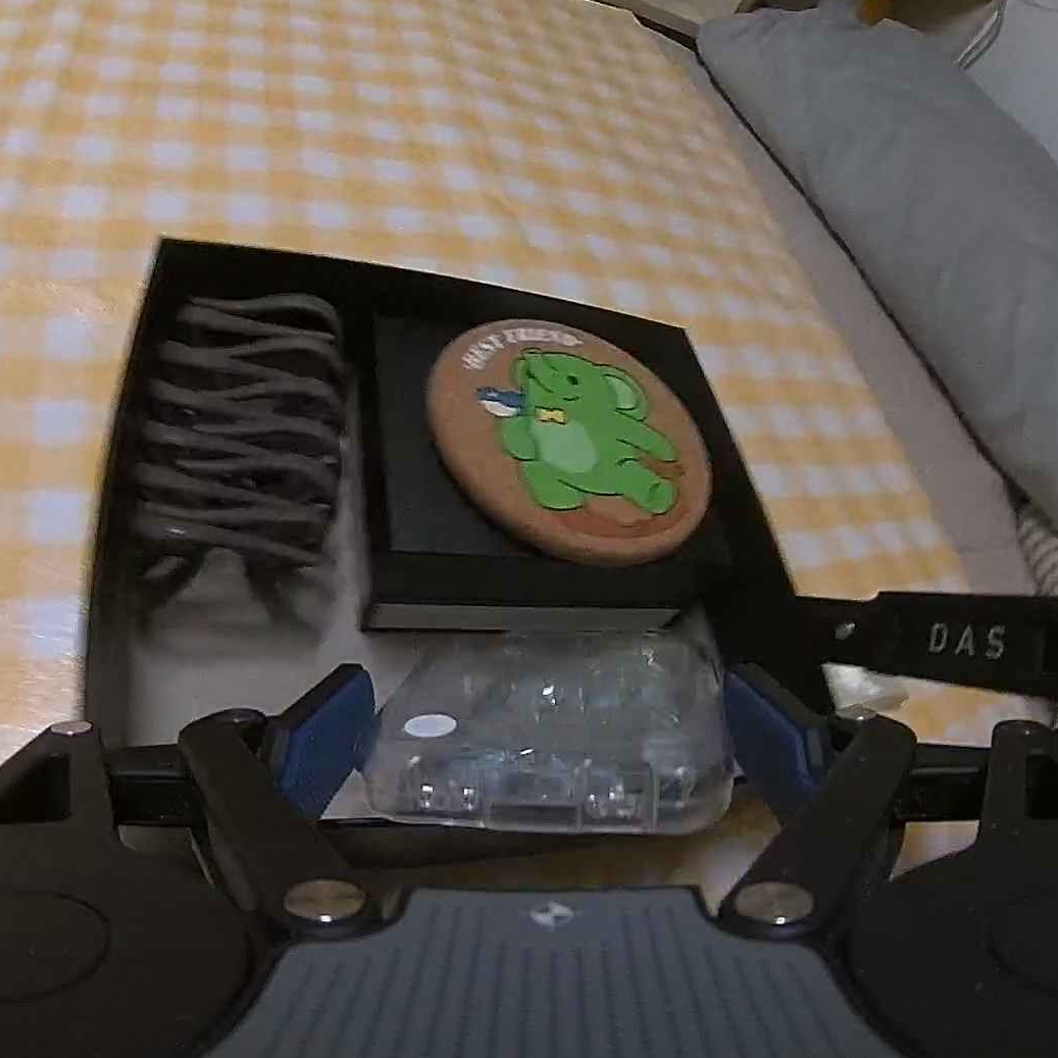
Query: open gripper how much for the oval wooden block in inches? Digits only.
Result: 3.8
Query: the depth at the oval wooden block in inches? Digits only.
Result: 9.4
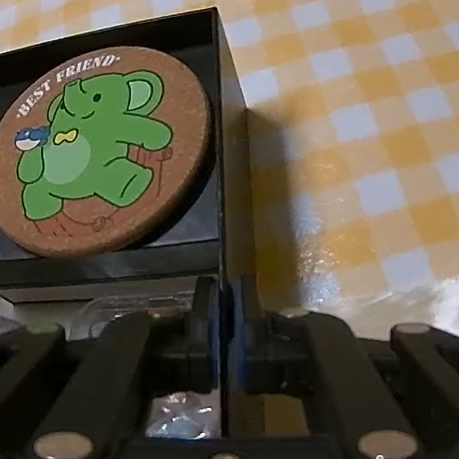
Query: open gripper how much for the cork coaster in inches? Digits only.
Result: 3.9
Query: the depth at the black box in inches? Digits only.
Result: 8.3
